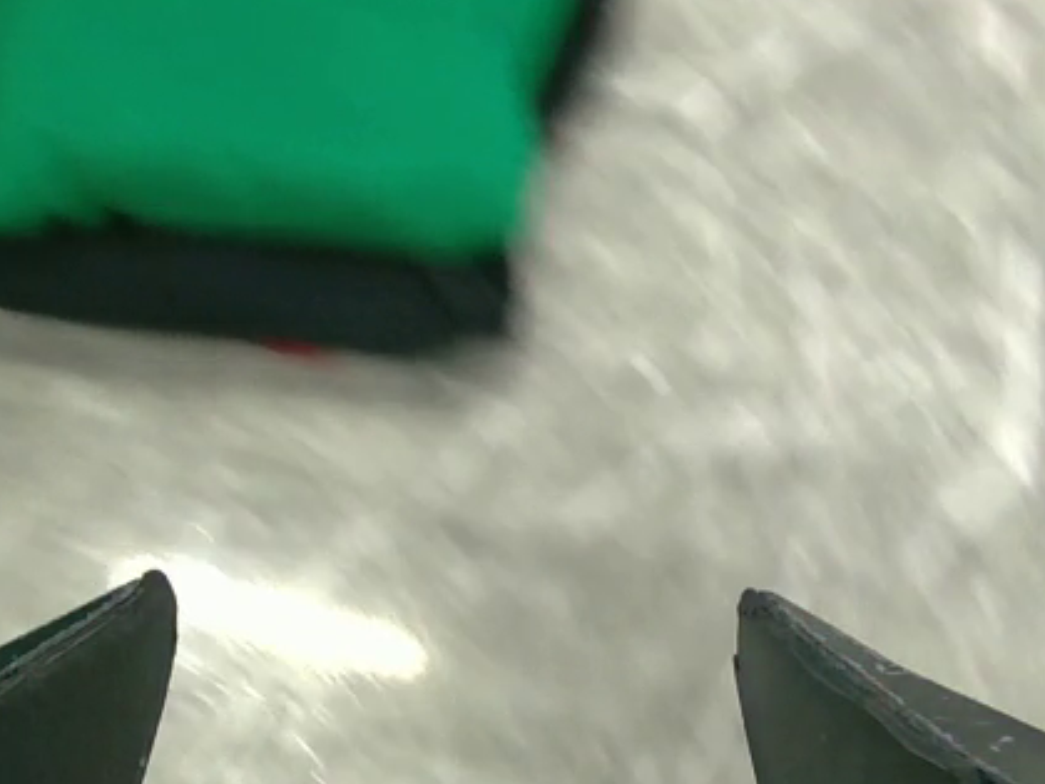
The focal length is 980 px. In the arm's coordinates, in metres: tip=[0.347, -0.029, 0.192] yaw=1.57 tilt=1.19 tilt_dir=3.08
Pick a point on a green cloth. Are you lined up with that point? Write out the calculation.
Green cloth: pixel (299, 63)
Where the gripper would land if lowered straight down: (393, 710)
Error right in the image ≈ -0.040 m
Error up in the image ≈ 0.175 m
Image right, in the arm's axes = (cos(yaw), sin(yaw)) = (cos(1.57), sin(1.57)) = (0.001, 1.000)
Image up, in the arm's axes = (-sin(yaw), cos(yaw)) = (-1.000, 0.001)
Move = error right × image right + error up × image up = -0.040 × (0.001, 1.000) + 0.175 × (-1.000, 0.001) = (-0.175, -0.040) m
Goal = tip + move = (0.347, -0.029) + (-0.175, -0.040) = (0.172, -0.069) m
Length of the move = √((-0.175)² + (-0.040)²) = 0.180 m
Lined up (within 0.02 m)? 0.180 ≥ 0.02, so no
